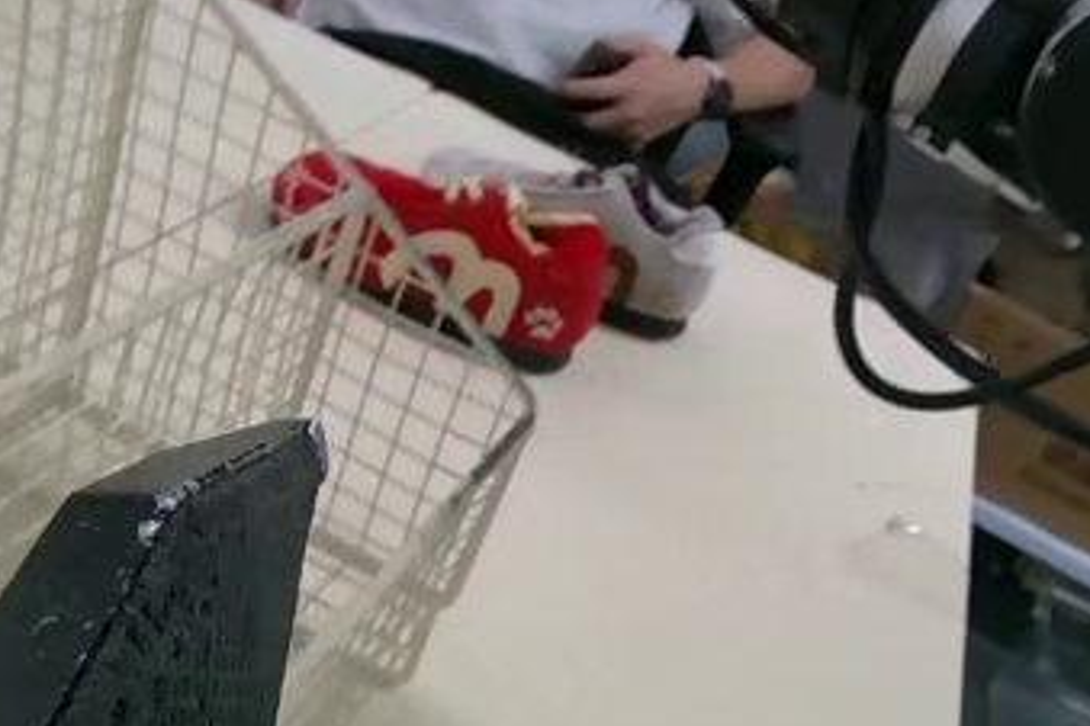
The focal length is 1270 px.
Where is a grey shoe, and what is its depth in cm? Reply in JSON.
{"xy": [663, 248], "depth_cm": 63.4}
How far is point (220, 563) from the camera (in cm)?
7.8
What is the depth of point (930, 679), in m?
0.51
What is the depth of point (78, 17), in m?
0.33
